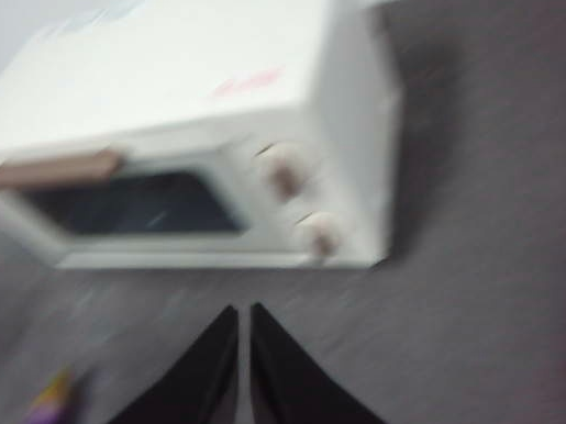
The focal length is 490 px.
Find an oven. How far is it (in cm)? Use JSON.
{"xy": [190, 148], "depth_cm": 33.3}
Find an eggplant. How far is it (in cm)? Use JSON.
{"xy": [47, 422], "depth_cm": 43.7}
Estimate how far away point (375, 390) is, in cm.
35.9
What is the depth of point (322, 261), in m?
0.41
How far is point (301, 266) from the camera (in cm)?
42.5
